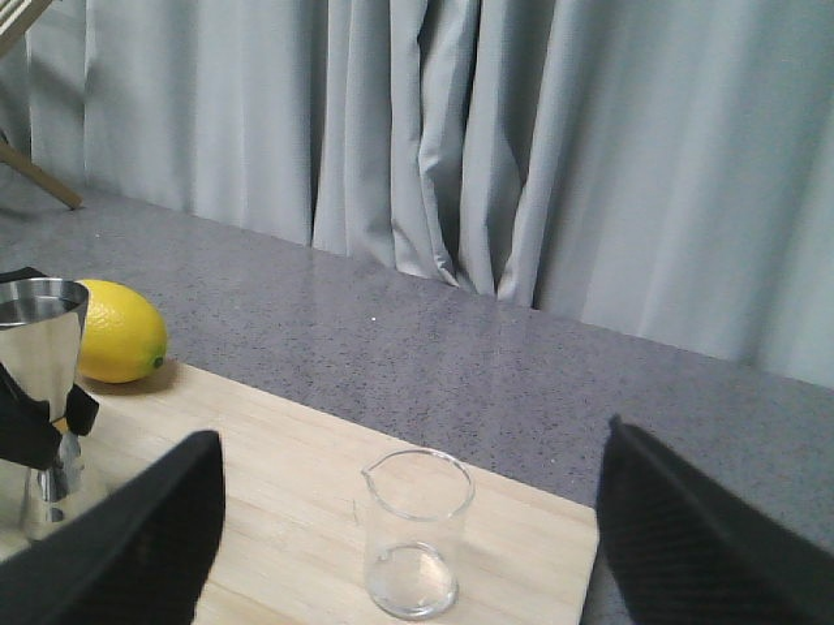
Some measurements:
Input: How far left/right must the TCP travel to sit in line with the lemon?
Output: 18.5 cm to the left or so.
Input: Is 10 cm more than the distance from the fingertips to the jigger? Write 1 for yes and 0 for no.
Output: 0
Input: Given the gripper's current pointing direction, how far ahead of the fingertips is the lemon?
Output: That'd be 27.7 cm.
